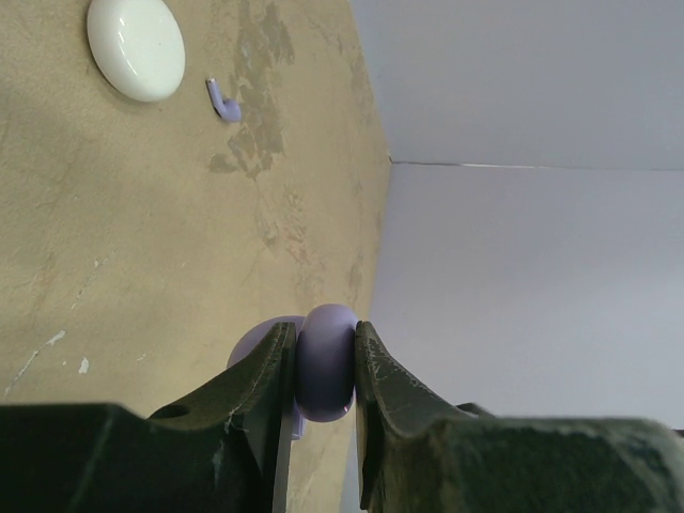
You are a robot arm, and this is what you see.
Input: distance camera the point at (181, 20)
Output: 0.235 m, roughly.
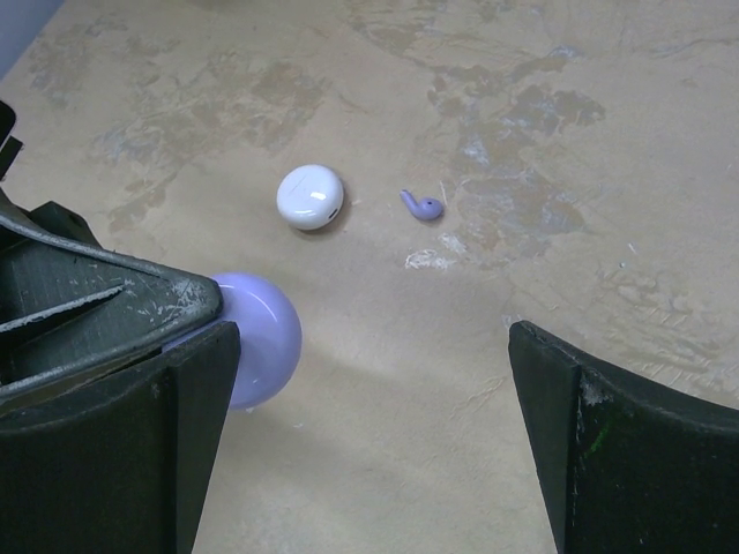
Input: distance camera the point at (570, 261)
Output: 0.281 m, roughly.
